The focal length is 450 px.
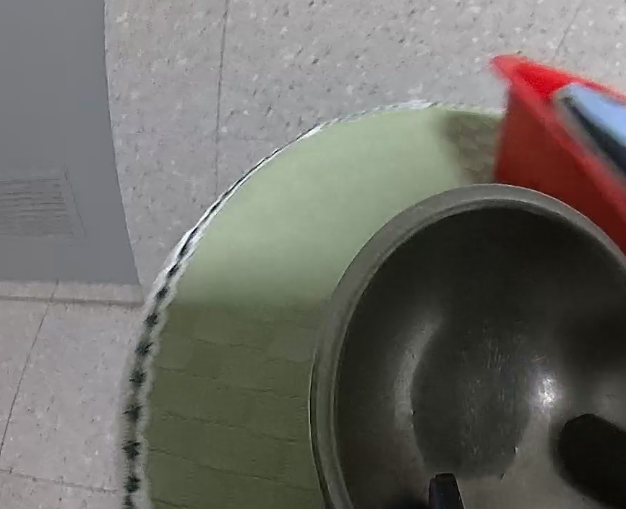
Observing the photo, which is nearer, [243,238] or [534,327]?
[534,327]

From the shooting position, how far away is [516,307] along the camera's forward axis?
13.3cm

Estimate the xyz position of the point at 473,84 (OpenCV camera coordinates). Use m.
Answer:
(0.314, -0.371, 0.882)

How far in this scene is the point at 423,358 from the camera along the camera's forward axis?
0.419 ft

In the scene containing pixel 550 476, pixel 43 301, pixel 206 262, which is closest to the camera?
pixel 550 476

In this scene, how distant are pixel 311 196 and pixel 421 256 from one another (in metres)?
0.18

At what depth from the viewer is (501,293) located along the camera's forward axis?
132mm

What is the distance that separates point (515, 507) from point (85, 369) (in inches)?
51.31

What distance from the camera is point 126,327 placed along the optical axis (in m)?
1.30

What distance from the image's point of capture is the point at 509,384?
130mm

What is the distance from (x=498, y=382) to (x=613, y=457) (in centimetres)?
4.4

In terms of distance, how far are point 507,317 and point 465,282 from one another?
0.065 ft

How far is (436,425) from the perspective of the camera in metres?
0.12

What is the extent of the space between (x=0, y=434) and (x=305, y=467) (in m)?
1.26

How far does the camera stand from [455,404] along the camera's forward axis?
0.13 m

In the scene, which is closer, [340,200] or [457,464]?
[457,464]

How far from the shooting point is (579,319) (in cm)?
13.1

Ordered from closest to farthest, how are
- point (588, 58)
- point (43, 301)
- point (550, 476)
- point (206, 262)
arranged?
point (550, 476) → point (206, 262) → point (588, 58) → point (43, 301)

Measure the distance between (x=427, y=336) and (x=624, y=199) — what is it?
15.4cm

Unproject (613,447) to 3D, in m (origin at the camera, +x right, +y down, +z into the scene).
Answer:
(0.089, 0.054, 0.106)

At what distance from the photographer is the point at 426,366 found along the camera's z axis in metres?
0.13

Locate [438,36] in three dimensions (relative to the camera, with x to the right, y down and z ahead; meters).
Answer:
(0.222, -0.443, 0.814)

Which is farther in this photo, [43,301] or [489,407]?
[43,301]
